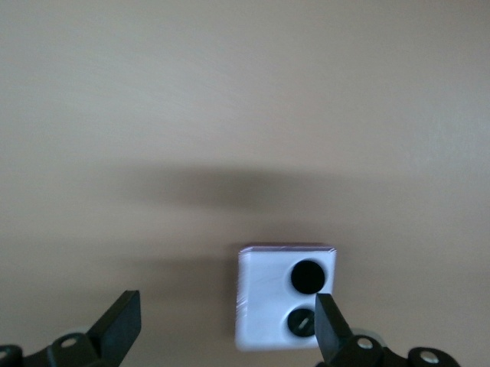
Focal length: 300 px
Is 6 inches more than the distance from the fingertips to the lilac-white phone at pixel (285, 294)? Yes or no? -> yes
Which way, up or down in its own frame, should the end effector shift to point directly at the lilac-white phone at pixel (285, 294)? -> down
